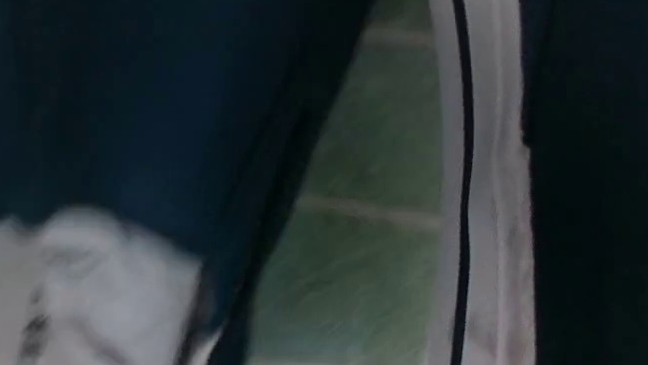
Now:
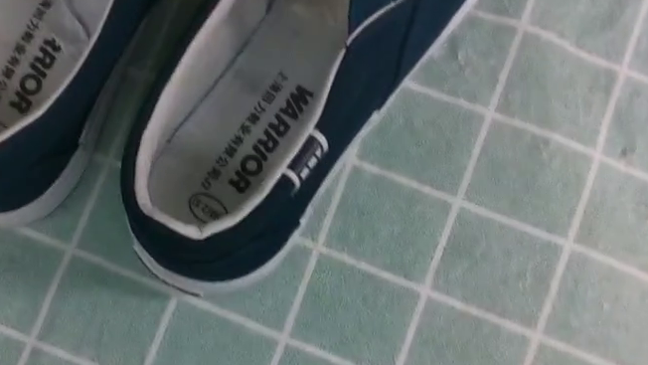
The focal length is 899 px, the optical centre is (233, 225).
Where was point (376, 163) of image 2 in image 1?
out of view
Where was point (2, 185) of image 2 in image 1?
out of view
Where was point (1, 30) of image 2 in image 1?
out of view
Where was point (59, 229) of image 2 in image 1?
out of view
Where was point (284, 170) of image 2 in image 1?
out of view
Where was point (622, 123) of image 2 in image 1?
out of view
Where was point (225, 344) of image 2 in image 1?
out of view
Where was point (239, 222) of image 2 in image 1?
out of view
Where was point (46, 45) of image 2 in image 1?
out of view
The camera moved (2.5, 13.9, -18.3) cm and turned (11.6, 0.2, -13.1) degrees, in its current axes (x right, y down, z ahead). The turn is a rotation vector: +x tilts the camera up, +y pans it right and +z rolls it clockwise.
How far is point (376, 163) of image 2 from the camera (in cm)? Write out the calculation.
In image 1: out of view, so can't triangulate
Depth ≈ 38.3 cm
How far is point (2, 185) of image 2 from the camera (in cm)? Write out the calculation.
In image 1: out of view, so can't triangulate
Depth ≈ 32.9 cm
